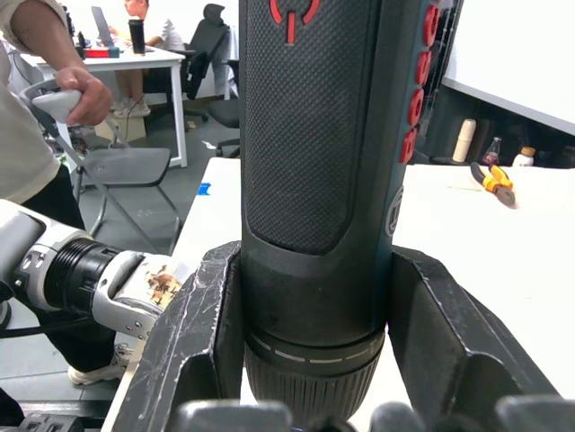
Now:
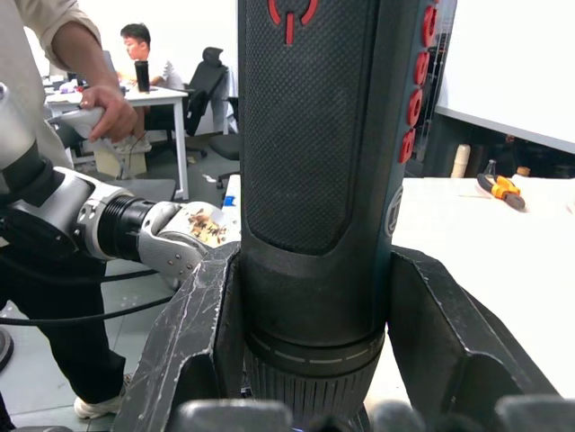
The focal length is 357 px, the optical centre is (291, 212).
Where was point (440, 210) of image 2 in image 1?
[425, 204]
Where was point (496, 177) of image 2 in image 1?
[490, 166]
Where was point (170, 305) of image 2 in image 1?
on the gripper
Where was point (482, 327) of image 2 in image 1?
on the gripper
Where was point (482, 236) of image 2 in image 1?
[463, 237]
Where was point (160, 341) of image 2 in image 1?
on the gripper
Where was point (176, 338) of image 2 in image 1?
on the gripper
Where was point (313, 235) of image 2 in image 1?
moved
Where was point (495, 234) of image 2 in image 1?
[478, 235]
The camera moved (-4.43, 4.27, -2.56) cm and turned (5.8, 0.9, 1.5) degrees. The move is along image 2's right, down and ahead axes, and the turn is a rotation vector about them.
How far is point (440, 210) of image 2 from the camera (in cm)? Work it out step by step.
Same point in image 1: (425, 204)
Lens distortion: small
Corrected for the turn = (425, 204) rotated by (-5.8, -0.9, -1.5) degrees = (419, 237)
Shift in y = 237 - 210 = 27 px
Pixels from centre = 237 - 212 = 25 px
Depth = (focal length * move down - pixels from centre * move ahead) / shift = (357 * 4.27 - 25 * (-2.56)) / 27 = (1524.39 - (-64)) / 27 = 1588.39 / 27 = 58.8 cm
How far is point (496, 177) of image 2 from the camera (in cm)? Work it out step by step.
Same point in image 1: (490, 166)
Lens distortion: small
Corrected for the turn = (490, 166) rotated by (-5.8, -0.9, -1.5) degrees = (480, 198)
Shift in y = 198 - 177 = 21 px
Pixels from centre = 198 - 212 = -14 px
Depth = (focal length * move down - pixels from centre * move ahead) / shift = (357 * 4.27 - (-14) * (-2.56)) / 21 = (1524.39 - 35.84) / 21 = 1488.55 / 21 = 70.9 cm
